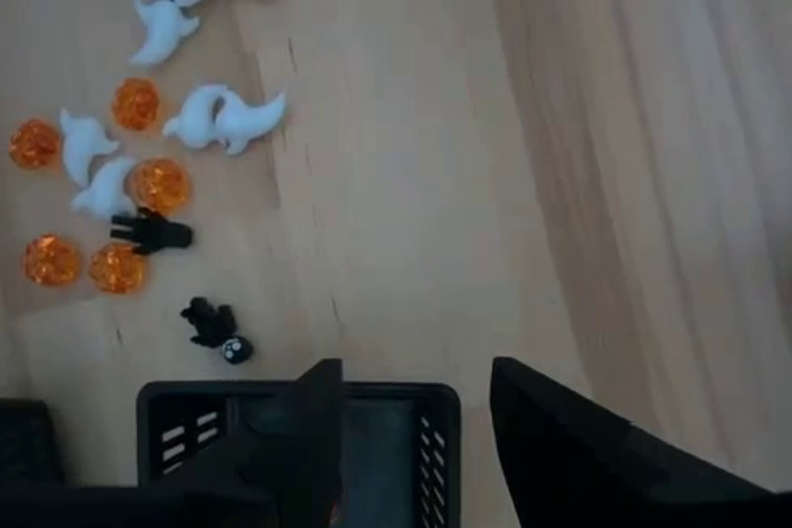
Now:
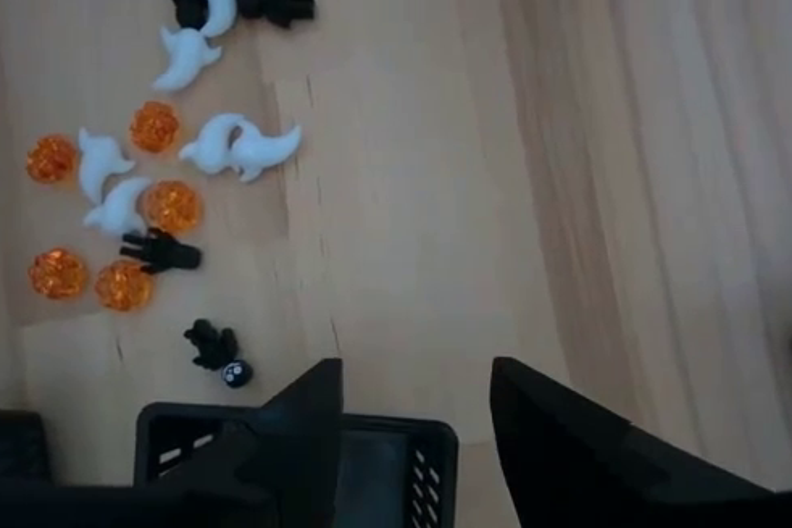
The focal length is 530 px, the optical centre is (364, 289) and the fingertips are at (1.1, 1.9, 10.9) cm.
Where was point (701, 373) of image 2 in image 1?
[709, 323]
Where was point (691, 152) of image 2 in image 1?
[690, 94]
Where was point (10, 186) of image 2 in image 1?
out of view
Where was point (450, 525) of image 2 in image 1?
[457, 489]
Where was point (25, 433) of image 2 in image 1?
[29, 422]
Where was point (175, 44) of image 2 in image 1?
[150, 16]
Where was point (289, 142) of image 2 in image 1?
[274, 112]
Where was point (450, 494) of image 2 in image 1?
[455, 459]
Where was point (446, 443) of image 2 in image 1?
[448, 405]
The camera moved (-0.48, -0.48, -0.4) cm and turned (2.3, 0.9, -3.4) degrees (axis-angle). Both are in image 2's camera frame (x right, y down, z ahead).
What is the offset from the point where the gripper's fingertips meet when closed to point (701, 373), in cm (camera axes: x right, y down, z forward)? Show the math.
Match in image 1: (709, 323)
Lens distortion: small
Corrected for the turn = (709, 323) rotated by (-2.3, -0.9, 3.4) degrees = (695, 364)
Shift in y = 364 - 373 = -9 px, too small to triangulate
Estimated depth: about 22.9 cm
Right of the camera: about 14.7 cm
Down from the camera: about 3.7 cm
From the fingertips = (right, down, depth) - fingertips = (14.7, 3.7, 22.9) - (1.1, 1.9, 10.9) = (13.6, 1.8, 12.0) cm
Is that point where the fingertips would close? no
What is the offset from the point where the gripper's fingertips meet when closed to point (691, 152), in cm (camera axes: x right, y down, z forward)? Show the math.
Match in image 1: (690, 94)
Lens distortion: small
Corrected for the turn = (690, 94) rotated by (-2.3, -0.9, 3.4) degrees = (685, 138)
Shift in y = 138 - 152 = -14 px
Pixels from centre = 138 - 289 = -151 px
Depth = (focal length * move down - pixels from centre * move ahead) / shift = (530 * (-0.48) - (-151) * (-0.4)) / (-14) = (-254.4 - 60.4) / (-14) = -314.8 / (-14) = 22.5 cm
Right of the camera: about 14.1 cm
Down from the camera: about -5.8 cm
From the fingertips = (right, down, depth) - fingertips = (14.1, -5.8, 22.5) - (1.1, 1.9, 10.9) = (13.0, -7.7, 11.6) cm
Is that point where the fingertips would close? no
